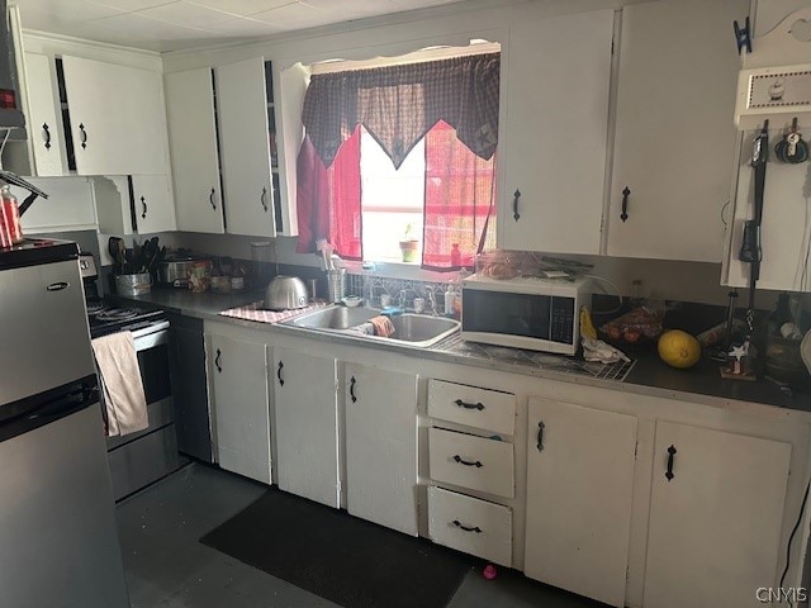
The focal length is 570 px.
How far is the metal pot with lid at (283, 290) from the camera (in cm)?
290.4
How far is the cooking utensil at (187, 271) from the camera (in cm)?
341.6
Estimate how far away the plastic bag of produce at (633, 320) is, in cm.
219.9
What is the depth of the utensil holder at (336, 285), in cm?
304.7
